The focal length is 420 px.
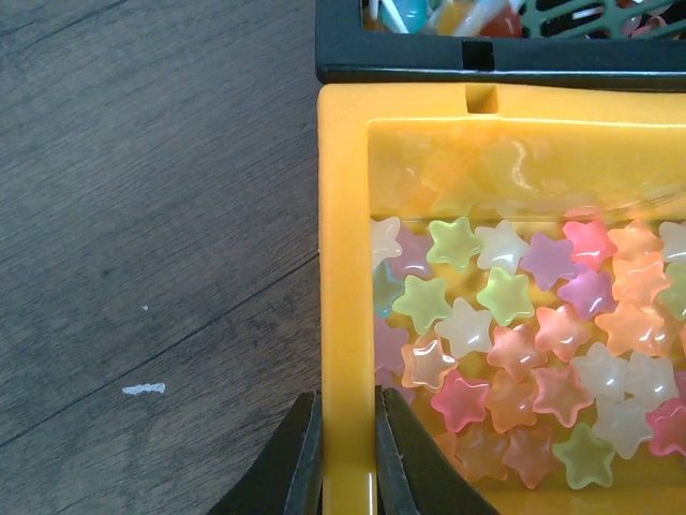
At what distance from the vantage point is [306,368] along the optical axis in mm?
155

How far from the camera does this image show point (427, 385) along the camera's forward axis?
0.145 meters

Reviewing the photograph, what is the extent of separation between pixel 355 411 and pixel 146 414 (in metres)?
0.104

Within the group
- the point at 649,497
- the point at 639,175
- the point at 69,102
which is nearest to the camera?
the point at 639,175

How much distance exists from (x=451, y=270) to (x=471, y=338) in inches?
0.98

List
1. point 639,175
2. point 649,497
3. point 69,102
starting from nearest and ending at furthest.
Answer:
1. point 639,175
2. point 649,497
3. point 69,102

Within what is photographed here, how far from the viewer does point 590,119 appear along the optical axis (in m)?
0.091

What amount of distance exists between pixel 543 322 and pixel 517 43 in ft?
0.323

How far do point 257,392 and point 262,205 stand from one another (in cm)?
7.0

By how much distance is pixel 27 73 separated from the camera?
167mm

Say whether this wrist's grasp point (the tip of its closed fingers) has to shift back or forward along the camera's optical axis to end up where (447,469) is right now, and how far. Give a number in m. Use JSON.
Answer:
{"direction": "back", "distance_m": 0.036}

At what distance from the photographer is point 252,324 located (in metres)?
0.156

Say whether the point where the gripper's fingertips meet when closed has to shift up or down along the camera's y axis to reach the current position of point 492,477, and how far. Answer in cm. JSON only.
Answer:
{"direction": "down", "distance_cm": 4.0}

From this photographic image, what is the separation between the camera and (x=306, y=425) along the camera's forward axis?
2.86 inches

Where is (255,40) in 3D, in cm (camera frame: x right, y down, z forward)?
(-3.9, -9.3, 17.5)

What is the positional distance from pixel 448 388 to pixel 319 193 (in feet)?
0.306

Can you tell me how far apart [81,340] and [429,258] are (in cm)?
13.0

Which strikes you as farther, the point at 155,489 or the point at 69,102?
the point at 69,102

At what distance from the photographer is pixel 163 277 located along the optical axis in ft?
0.515

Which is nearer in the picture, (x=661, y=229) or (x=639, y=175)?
(x=639, y=175)

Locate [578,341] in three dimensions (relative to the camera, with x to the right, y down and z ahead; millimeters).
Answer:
(84, 29, 152)

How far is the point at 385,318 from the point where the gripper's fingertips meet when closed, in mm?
56

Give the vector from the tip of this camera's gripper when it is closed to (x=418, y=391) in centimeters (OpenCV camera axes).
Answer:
(2.4, 1.0, 5.0)

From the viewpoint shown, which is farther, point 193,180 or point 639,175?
point 193,180

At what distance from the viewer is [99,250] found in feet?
0.516

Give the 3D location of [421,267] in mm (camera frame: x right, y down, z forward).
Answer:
(27, 2, 151)

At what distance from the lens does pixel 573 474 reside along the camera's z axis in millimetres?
144
